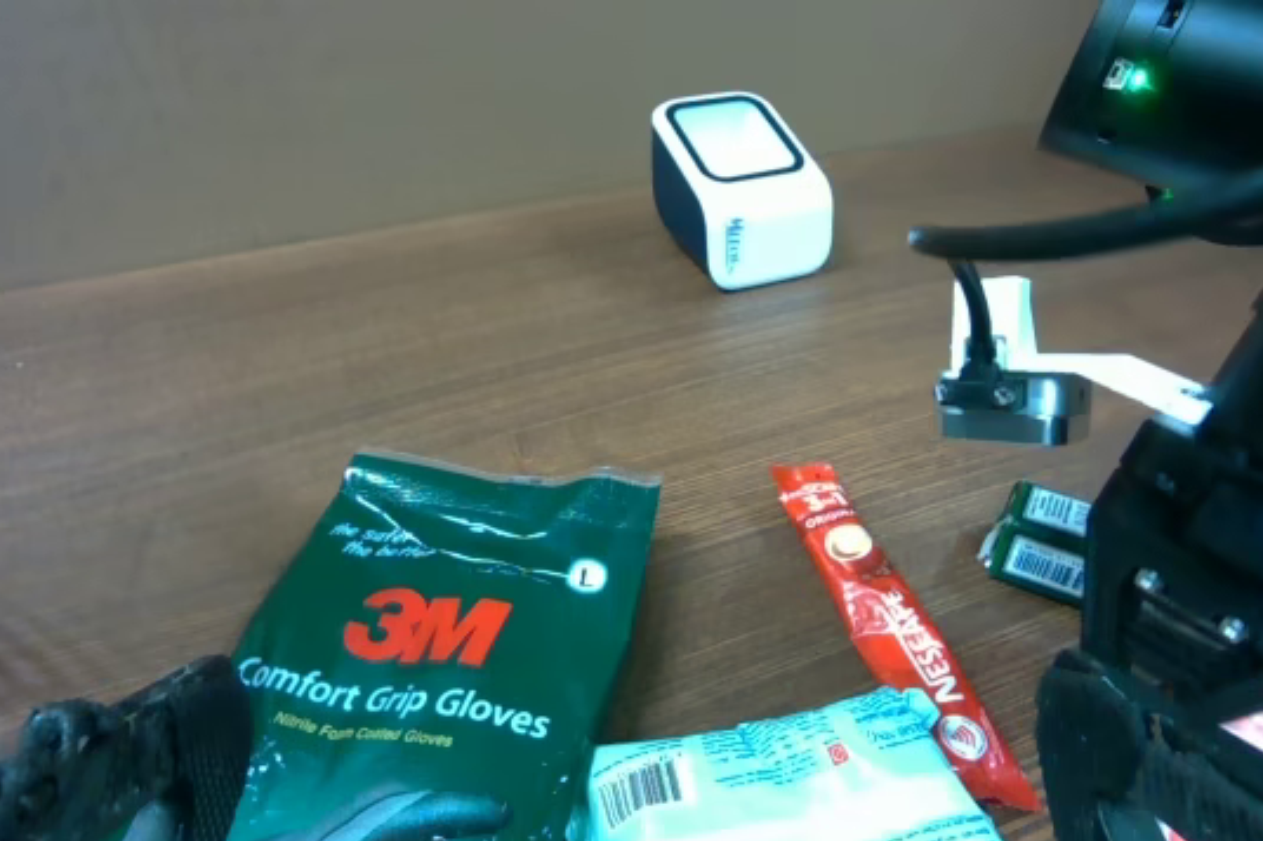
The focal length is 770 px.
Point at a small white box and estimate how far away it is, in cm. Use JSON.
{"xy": [743, 191], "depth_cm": 46.1}
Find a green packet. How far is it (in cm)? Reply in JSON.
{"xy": [427, 658], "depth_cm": 25.3}
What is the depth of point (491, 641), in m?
0.256
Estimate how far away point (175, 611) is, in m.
0.297
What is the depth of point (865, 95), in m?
0.656
